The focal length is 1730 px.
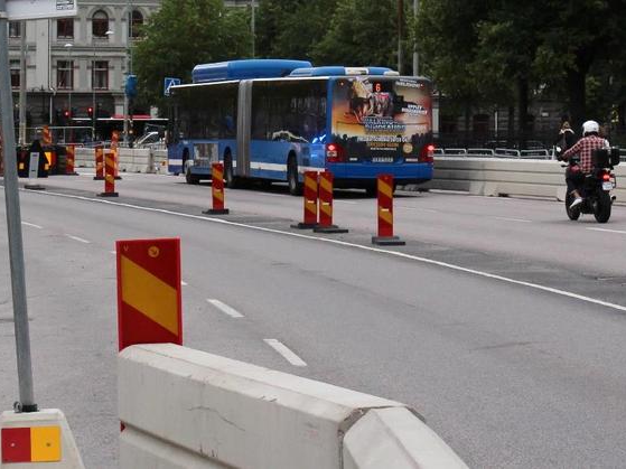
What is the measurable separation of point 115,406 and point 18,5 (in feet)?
9.77

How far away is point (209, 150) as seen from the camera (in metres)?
46.7

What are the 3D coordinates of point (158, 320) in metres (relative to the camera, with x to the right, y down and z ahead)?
(-0.63, 0.35, 7.03)

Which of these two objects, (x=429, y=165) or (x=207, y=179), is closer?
(x=429, y=165)

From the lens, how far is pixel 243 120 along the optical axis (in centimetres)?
4403

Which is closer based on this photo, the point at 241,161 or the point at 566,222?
the point at 566,222

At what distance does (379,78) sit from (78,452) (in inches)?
1275

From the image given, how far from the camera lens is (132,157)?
63801mm

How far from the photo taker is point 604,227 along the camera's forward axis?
26.5m

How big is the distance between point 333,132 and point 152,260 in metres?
31.9

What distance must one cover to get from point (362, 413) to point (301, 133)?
117 ft

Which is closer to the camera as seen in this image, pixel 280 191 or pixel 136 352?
pixel 136 352

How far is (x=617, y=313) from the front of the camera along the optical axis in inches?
572

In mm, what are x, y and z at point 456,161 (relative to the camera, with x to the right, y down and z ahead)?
(3477, -1767, 42057)

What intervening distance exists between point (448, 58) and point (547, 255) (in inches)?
1834

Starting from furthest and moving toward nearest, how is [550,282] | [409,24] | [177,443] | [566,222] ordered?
1. [409,24]
2. [566,222]
3. [550,282]
4. [177,443]

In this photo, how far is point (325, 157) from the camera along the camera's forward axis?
1533 inches

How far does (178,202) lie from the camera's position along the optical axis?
36.8 meters

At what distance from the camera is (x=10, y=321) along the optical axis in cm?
1452

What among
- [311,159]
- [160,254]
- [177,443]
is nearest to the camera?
[177,443]

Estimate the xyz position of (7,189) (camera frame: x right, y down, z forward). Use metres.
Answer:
(-1.30, -0.19, 7.34)

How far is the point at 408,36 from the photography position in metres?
76.0

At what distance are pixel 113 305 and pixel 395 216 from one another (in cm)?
1494
